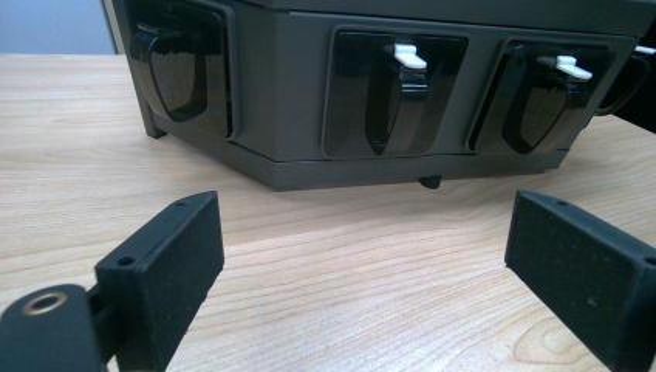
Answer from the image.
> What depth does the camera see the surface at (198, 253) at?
Somewhere near 0.083 m.
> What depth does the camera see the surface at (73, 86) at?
Somewhere near 0.329 m.
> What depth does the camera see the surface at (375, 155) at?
Somewhere near 0.217 m.
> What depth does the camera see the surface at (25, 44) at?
Somewhere near 1.170 m.
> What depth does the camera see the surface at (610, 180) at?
Somewhere near 0.290 m.
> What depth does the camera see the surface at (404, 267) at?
Somewhere near 0.186 m.
